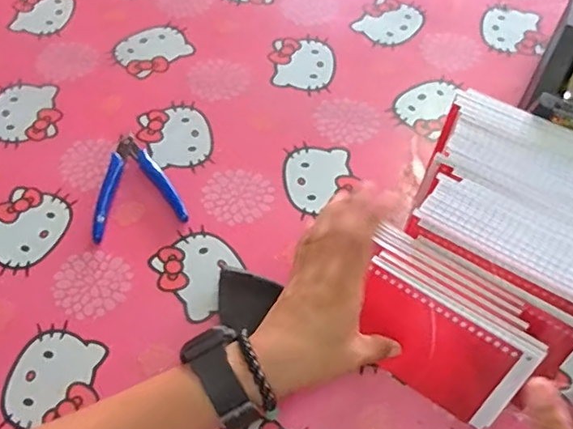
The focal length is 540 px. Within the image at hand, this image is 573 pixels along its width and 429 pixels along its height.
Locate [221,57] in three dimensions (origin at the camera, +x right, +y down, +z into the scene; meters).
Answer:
(-0.073, -0.176, 0.618)

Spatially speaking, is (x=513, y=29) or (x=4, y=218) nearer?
(x=4, y=218)

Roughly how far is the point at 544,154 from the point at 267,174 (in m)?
0.244

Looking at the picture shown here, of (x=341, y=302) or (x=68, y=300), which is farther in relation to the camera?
(x=68, y=300)

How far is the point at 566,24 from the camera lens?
51.9 cm

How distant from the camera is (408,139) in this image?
559 millimetres

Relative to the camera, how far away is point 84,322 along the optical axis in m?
0.450

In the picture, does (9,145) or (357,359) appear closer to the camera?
(357,359)

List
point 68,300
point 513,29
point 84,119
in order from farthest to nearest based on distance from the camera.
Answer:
1. point 513,29
2. point 84,119
3. point 68,300

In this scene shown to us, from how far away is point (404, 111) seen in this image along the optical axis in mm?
578

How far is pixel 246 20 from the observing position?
65.2 centimetres

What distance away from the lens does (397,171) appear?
21.30 inches

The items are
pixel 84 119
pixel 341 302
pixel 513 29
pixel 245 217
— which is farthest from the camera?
pixel 513 29

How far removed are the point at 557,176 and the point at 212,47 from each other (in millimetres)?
390

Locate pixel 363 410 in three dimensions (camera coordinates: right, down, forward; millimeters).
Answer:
(59, 152, 415)

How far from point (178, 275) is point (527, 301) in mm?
280

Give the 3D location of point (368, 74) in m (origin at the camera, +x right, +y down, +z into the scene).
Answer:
(0.090, -0.154, 0.605)

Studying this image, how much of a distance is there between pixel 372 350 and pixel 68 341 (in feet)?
0.813

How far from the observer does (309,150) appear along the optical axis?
548mm

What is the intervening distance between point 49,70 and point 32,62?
0.024 m

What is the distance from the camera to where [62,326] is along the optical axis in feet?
1.474

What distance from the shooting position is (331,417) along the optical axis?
0.413m

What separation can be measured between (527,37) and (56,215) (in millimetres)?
549
